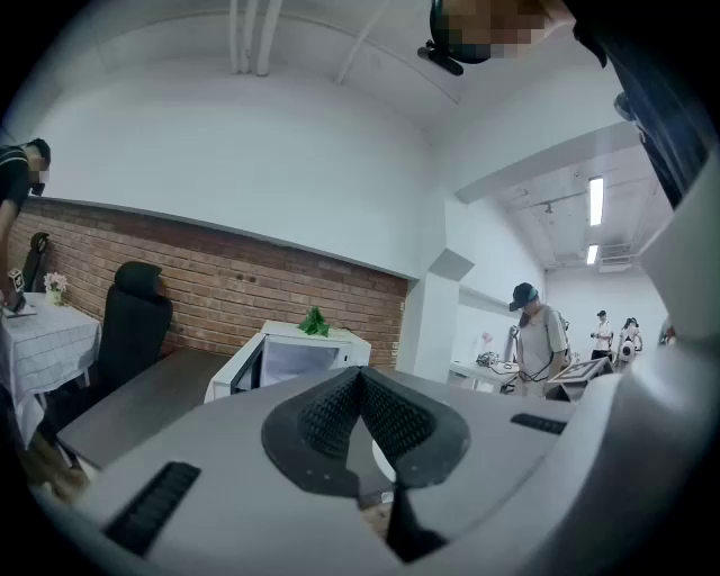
<question>Locate a microwave with one point. Answer 'unknown' if you can't see it.</question>
<answer>294,358</answer>
